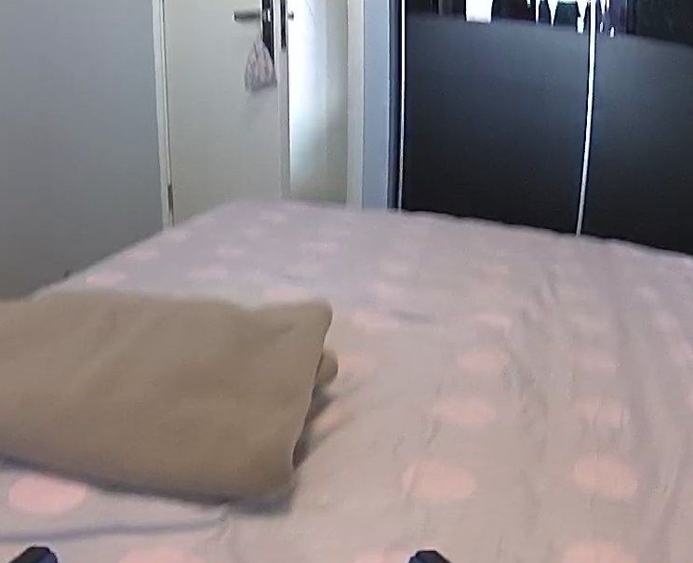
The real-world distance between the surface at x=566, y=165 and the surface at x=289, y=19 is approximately 43.5 in.
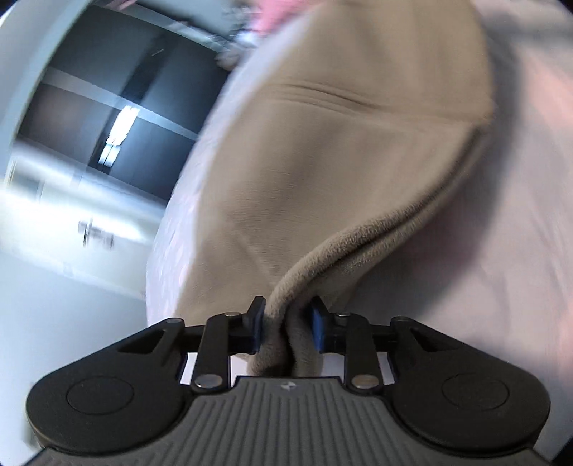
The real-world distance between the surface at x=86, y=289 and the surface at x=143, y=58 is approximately 87.6 in.
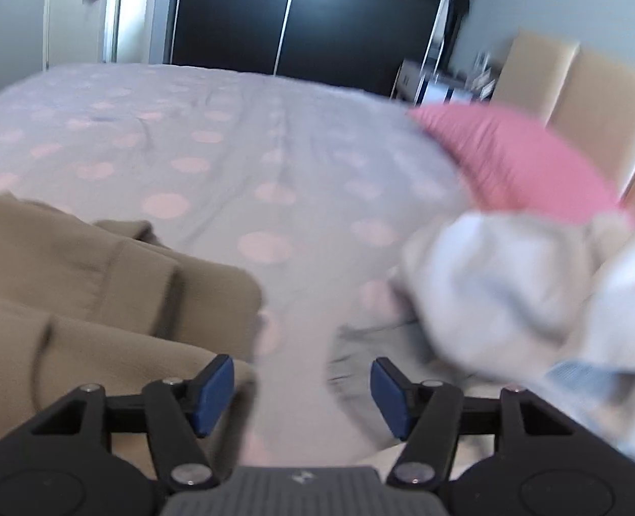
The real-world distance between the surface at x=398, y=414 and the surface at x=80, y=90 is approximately 51.5 in.
